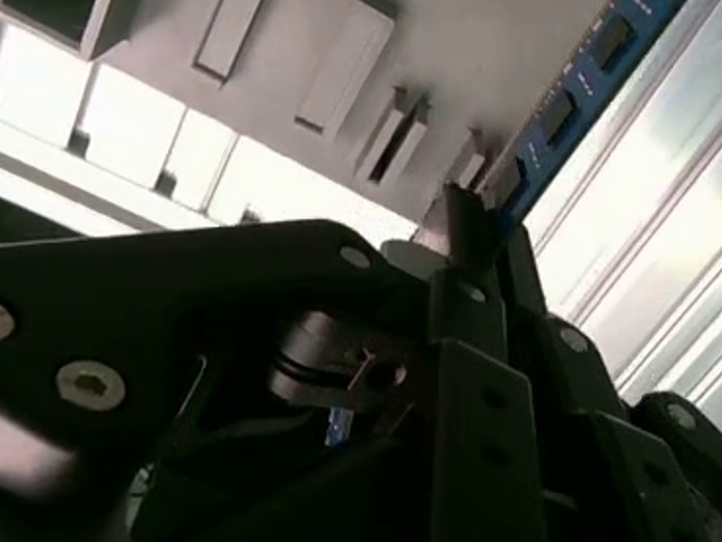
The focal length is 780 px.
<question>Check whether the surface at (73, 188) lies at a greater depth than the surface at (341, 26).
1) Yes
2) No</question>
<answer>1</answer>
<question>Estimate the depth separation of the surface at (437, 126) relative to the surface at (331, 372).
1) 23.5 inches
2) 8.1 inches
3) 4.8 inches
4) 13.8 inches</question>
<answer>2</answer>
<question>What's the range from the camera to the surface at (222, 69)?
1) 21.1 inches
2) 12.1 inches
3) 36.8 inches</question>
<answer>2</answer>
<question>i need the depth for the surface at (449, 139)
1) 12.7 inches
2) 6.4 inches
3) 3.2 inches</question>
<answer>1</answer>
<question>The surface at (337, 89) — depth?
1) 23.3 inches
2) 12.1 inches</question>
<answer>2</answer>
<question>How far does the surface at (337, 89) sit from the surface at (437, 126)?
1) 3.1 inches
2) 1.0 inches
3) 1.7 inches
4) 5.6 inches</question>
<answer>3</answer>
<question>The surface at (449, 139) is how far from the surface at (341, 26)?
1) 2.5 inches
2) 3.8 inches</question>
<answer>1</answer>
